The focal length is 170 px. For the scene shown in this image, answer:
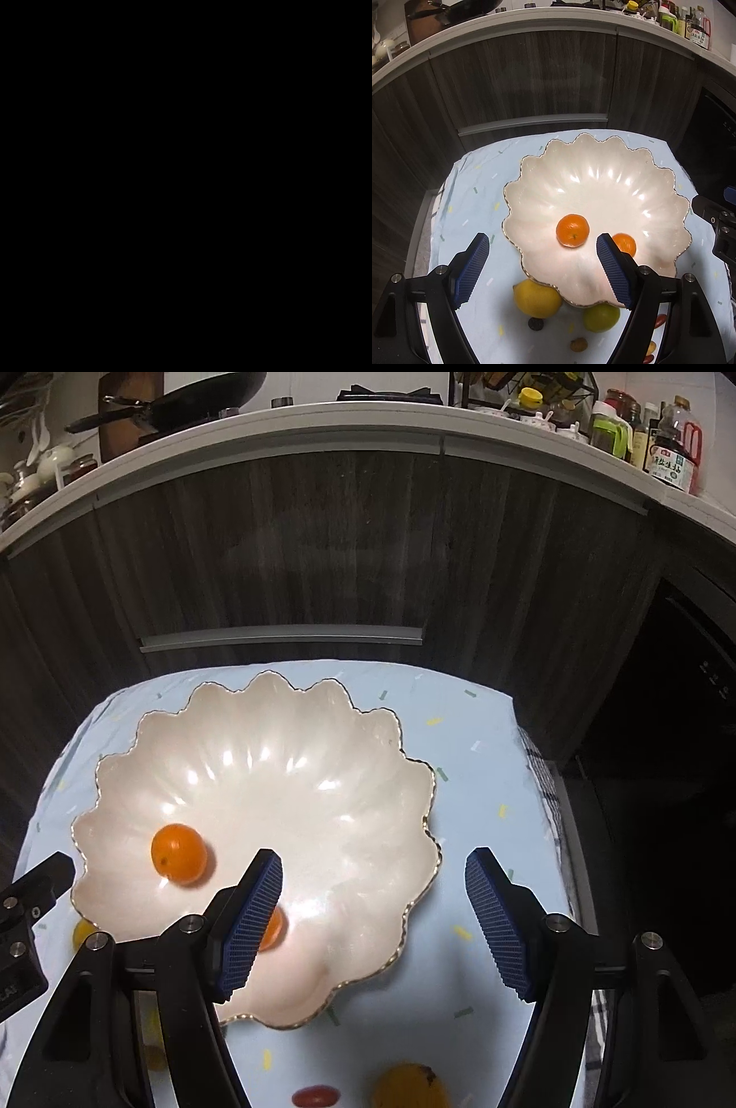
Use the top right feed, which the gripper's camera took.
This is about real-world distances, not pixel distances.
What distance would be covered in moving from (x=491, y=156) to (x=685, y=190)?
0.448 meters

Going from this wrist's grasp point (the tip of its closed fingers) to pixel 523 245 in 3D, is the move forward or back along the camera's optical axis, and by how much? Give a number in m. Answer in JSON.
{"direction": "forward", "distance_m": 0.078}

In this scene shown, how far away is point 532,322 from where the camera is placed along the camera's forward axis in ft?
0.549

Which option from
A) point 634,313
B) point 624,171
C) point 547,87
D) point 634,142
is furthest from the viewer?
point 547,87

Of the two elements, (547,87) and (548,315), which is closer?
(548,315)

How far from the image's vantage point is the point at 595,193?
1.001 feet

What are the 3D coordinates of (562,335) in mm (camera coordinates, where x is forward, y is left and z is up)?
(163, -15, -204)

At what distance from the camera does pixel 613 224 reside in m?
0.266

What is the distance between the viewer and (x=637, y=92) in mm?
517

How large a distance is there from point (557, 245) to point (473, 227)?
0.476 ft

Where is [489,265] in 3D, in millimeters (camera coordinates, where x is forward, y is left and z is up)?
(225, 97, -126)

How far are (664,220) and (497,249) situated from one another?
0.905ft

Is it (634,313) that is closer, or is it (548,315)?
(634,313)

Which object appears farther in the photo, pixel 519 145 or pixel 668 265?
pixel 519 145

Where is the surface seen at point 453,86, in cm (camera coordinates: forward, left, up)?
(43.3, 32.5, 32.4)

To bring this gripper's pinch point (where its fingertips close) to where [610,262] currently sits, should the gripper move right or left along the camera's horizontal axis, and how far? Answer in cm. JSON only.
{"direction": "right", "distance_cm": 4.2}

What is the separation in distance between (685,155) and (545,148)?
724 millimetres

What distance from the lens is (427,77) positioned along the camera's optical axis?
37.4cm

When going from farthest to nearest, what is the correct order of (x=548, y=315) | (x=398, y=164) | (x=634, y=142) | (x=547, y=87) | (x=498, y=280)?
(x=398, y=164), (x=547, y=87), (x=634, y=142), (x=498, y=280), (x=548, y=315)

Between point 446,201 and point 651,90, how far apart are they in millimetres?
728

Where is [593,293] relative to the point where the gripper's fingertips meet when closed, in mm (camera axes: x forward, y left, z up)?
(50, -60, -95)

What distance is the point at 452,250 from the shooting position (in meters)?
0.232

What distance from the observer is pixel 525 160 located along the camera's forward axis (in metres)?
0.272

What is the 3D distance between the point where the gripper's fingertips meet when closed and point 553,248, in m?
0.126

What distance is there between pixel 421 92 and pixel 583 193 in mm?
628

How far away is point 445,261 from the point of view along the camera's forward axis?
21.8cm

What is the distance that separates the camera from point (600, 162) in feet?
1.043
